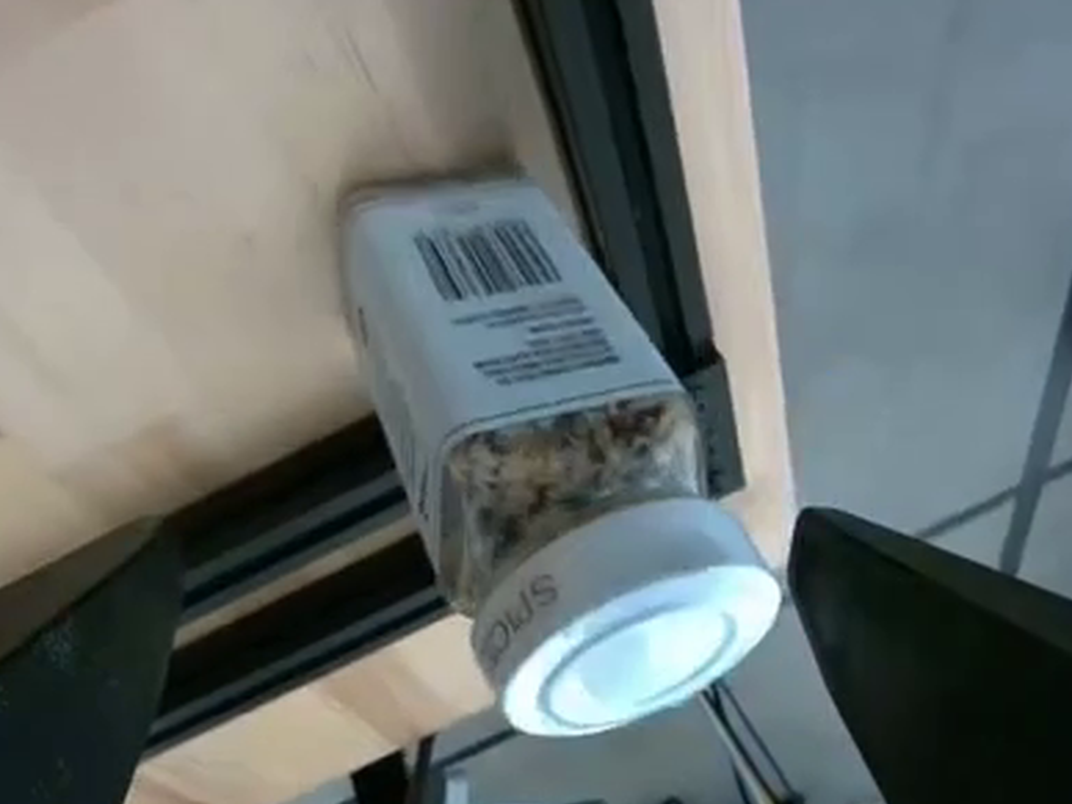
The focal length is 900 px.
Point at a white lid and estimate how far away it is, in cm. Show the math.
Position in the image: (634, 609)
Endpoints: (493, 686), (753, 549)
Apparent span = √((753 − 493)² + (686 − 549)²) = 294 px
Physical span ≈ 4.2 cm
Depth = focal length × physical span ÷ apparent span = 900 × 4.2 ÷ 294 = 12.9 cm
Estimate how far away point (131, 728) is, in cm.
9.3
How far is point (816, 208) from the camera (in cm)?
143.2
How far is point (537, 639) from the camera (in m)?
0.13
